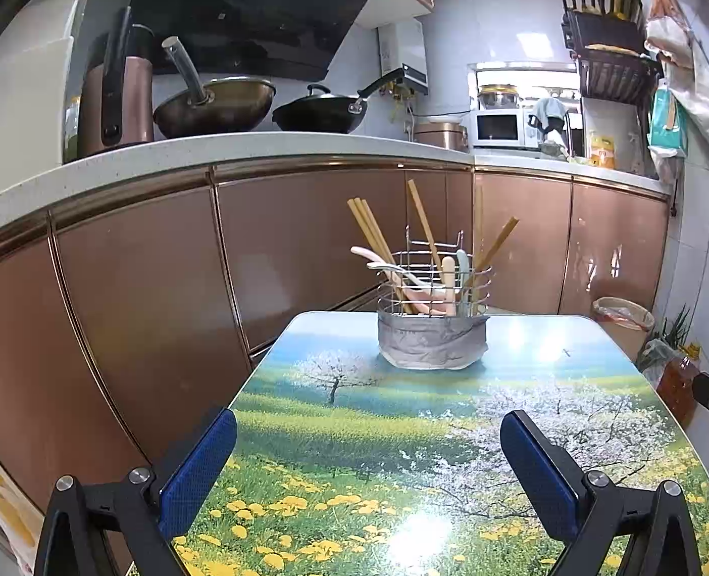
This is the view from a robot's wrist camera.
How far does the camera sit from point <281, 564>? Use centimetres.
16 cm
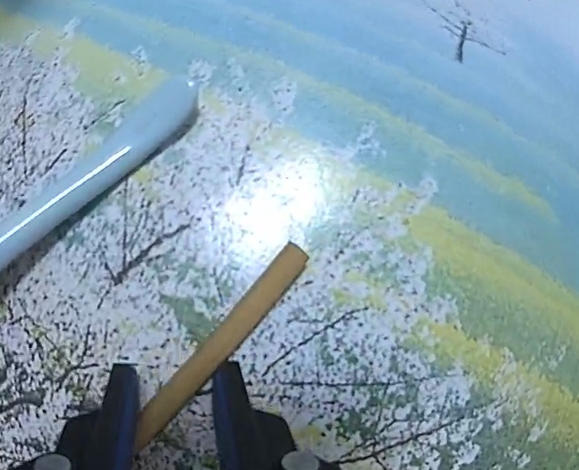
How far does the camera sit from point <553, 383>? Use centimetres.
13 cm
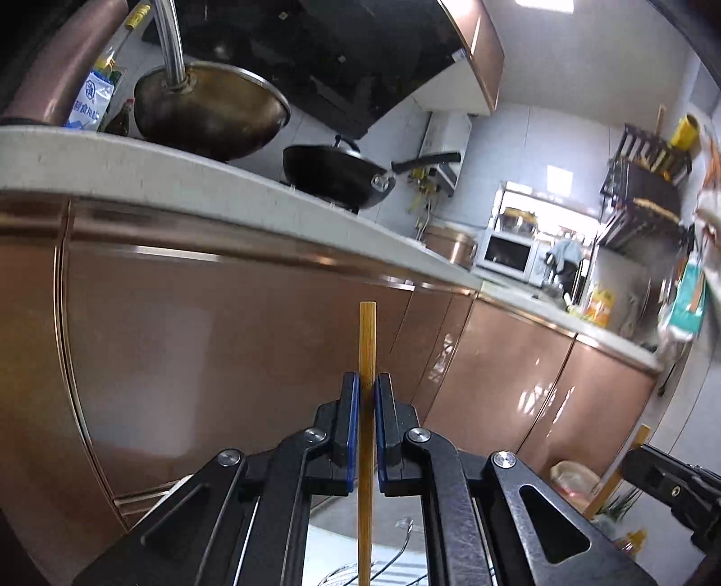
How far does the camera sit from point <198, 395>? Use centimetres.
25 cm
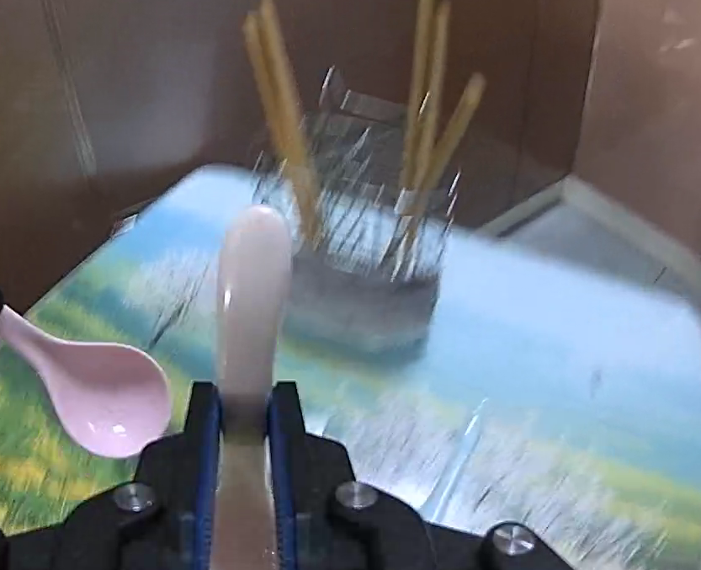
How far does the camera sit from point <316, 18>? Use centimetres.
57 cm
